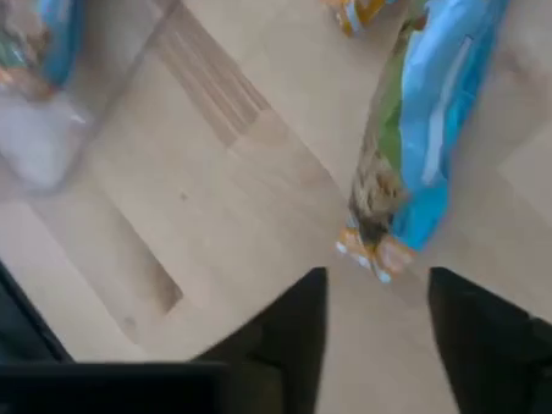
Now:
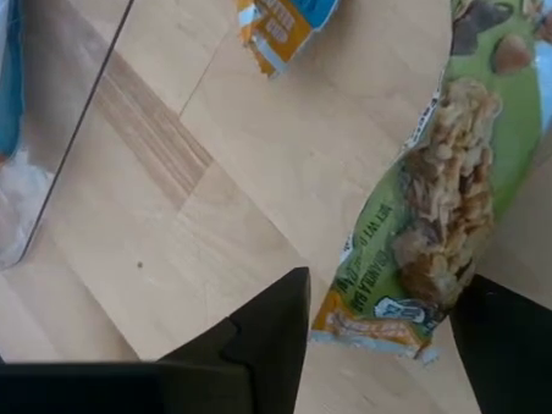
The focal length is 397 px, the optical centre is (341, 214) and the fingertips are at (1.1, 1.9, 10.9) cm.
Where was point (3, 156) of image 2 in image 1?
[55, 87]
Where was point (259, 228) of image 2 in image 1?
[304, 165]
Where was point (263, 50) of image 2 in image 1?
[349, 13]
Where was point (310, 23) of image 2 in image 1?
out of view
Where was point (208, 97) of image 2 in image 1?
[269, 50]
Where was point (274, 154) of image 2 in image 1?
[327, 103]
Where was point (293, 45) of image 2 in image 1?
[370, 12]
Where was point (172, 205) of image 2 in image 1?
[222, 144]
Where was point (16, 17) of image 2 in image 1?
out of view
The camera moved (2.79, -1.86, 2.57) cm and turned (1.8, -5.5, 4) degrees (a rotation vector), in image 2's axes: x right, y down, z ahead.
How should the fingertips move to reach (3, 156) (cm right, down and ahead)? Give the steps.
Same point in image 1: (55, 87)
Lens distortion: small
Without the rotation = (55, 87) rotated by (-1.8, 5.5, -4) degrees = (104, 125)
Shift in x = 104 - 3 = 101 px
Pixels from centre = 104 - 341 = -237 px
Depth = (focal length * move right - pixels from centre * move ahead) / shift = (397 * 2.79 - (-237) * 2.57) / 101 = (1107.63 - (-609.09)) / 101 = 1716.72 / 101 = 17.0 cm
Right of the camera: about -14.7 cm
Down from the camera: about -2.5 cm
From the fingertips = (right, down, depth) - fingertips = (-14.7, -2.5, 17.0) - (1.1, 1.9, 10.9) = (-15.8, -4.4, 6.1) cm
Would the fingertips close on that exact spot? no
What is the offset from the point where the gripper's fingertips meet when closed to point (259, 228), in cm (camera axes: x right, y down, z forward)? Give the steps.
Same point in image 1: (304, 165)
Lens distortion: small
Without the rotation = (304, 165) rotated by (-1.8, 5.5, -4) degrees = (339, 179)
Shift in x = 339 - 259 = 80 px
Pixels from centre = 339 - 341 = -2 px
Depth = (focal length * move right - pixels from centre * move ahead) / shift = (397 * 2.79 - (-2) * 2.57) / 80 = (1107.63 - (-5.14)) / 80 = 1112.77 / 80 = 13.9 cm
Right of the camera = (x - centre x) * depth / focal length = (259 - 341) * 13.9 / 397 = -2.9 cm
Down from the camera = (y - centre y) * depth / focal length = (228 - 214) * 13.9 / 397 = 0.5 cm
From the fingertips = (right, down, depth) - fingertips = (-2.9, 0.5, 13.9) - (1.1, 1.9, 10.9) = (-4.0, -1.4, 3.0) cm
Would the fingertips close on that exact spot? no
